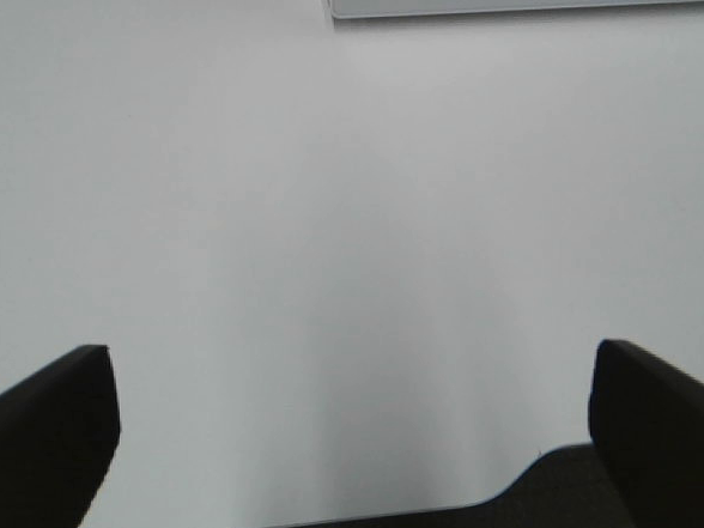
Tell me how far into the scene the surface at (662,417) sits, measured from the camera. [inches] Answer in JSON. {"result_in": 3.9}
Out of the surface at (78,425) and the surface at (548,188), which is closer in? Answer in JSON. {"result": "surface at (78,425)"}
Distance from the surface at (255,219) to the surface at (662,417) (inches)? Answer in JSON. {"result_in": 12.2}
Work out how far the surface at (405,121) is from the camera's viewpoint. [inches] Answer in JSON. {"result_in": 16.2}
Estimate the distance between the camera and the surface at (255,219). [inches] Answer in JSON. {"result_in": 15.0}
I'd like the distance from the camera to the surface at (216,204). [inches] Answer in JSON. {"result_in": 15.1}
